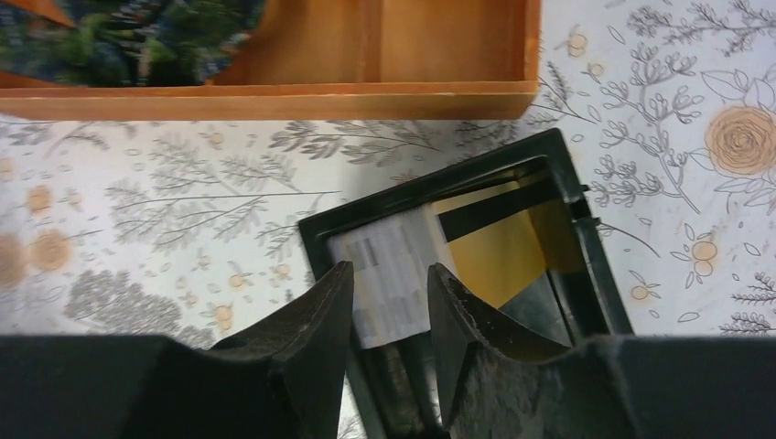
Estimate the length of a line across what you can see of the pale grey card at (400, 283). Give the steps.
Physical span ≈ 5.2 cm
Edges: (379, 220), (418, 333)
Span in the image = sqrt((418 - 379)^2 + (333 - 220)^2) = 120 px
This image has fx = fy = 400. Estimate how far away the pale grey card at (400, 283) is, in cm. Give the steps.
Depth = focal length * physical span / span in the image = 400 * 5.2 / 120 = 17.3 cm
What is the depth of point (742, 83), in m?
0.220
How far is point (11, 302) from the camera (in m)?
0.288
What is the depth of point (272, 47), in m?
0.256
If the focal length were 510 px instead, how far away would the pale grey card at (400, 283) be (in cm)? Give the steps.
Depth = focal length * physical span / span in the image = 510 * 5.2 / 120 = 22.1 cm
